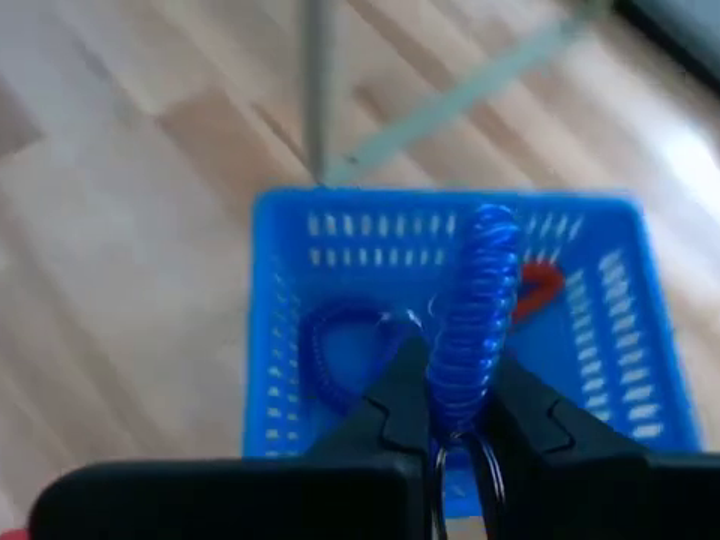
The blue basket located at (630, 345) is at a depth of 19 centimetres.
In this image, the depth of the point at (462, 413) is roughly 7 centimetres.
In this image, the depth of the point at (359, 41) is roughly 28 centimetres.
